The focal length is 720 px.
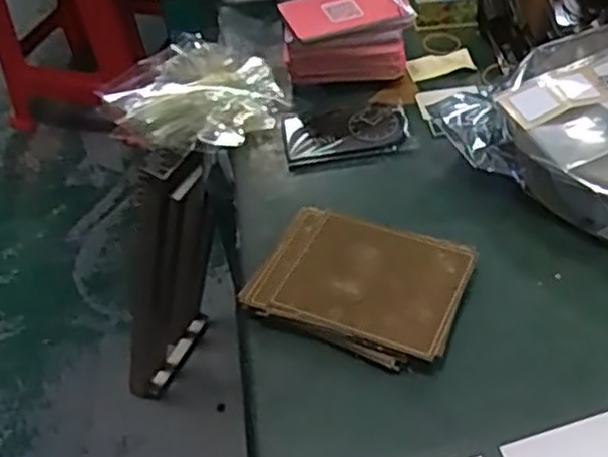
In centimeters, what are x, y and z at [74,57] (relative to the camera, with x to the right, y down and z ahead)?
(-59.0, -45.0, 200.3)

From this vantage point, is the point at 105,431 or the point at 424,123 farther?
the point at 105,431

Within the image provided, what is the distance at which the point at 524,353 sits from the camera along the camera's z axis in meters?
0.379

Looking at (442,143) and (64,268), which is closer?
(442,143)

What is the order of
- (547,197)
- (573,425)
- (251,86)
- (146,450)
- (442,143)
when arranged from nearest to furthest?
(573,425)
(547,197)
(442,143)
(251,86)
(146,450)

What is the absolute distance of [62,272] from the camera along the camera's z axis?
149.9 centimetres

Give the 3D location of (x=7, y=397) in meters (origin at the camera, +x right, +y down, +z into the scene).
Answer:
(-0.483, 0.280, 1.292)

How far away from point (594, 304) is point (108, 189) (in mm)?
1392

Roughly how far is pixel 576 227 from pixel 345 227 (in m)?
0.146

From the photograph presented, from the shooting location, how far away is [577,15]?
0.524m

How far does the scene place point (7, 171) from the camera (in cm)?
172.9

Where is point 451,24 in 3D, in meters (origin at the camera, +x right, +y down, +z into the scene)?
(0.128, -0.175, 0.605)

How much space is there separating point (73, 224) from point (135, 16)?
0.570 meters

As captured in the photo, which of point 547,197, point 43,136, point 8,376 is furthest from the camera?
point 43,136

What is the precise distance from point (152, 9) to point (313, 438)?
1.619 metres

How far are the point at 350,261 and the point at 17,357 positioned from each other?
1.113 m

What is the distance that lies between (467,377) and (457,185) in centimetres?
14.9

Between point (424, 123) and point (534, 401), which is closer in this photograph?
point (534, 401)

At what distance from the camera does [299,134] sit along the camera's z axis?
0.514 m

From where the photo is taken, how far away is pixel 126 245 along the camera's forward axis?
1.527 metres

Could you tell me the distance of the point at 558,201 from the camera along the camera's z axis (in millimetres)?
436

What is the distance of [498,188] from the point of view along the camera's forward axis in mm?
467

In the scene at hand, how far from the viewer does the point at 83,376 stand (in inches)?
51.94
